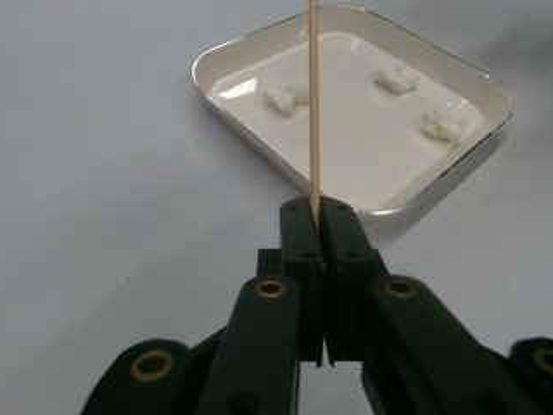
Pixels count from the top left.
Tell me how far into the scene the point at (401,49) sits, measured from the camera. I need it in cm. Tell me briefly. Looking through the camera, the point at (401,49) is about 26.1 cm away.
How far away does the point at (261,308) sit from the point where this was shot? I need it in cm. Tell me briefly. The range from the camera to the point at (261,308) is 6.6 cm.
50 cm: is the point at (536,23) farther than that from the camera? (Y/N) N.
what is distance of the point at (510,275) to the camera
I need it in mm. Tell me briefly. The point at (510,275) sits 171 mm from the camera.
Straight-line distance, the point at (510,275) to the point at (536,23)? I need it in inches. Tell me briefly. A string stretched from the point at (510,275) to the point at (536,23) would measure 10.5 in.
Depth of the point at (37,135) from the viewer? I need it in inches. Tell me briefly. From the lens, the point at (37,135) is about 7.9 in away.
